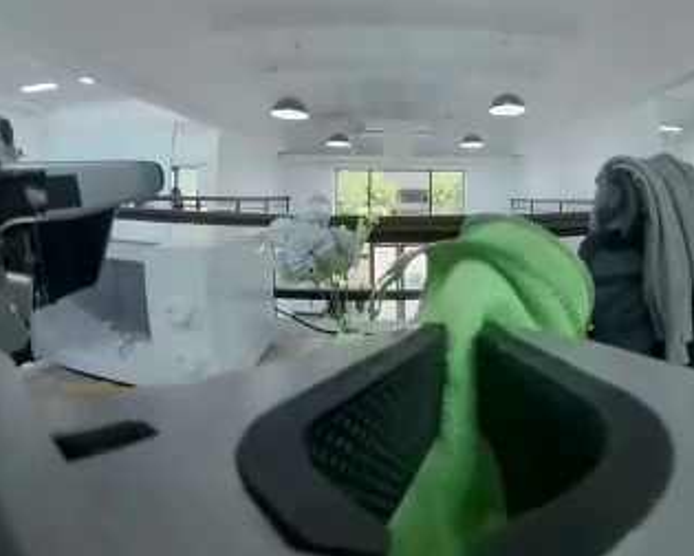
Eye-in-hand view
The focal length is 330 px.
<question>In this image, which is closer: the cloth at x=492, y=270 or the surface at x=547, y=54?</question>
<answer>the cloth at x=492, y=270</answer>
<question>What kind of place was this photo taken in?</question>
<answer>It is a bright, white-walled indoor space with a high ceiling, hanging dome lamps and railings.</answer>
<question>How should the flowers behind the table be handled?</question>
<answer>gently, holding them by the stems</answer>
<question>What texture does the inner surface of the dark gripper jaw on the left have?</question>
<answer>a grid of small bumps</answer>
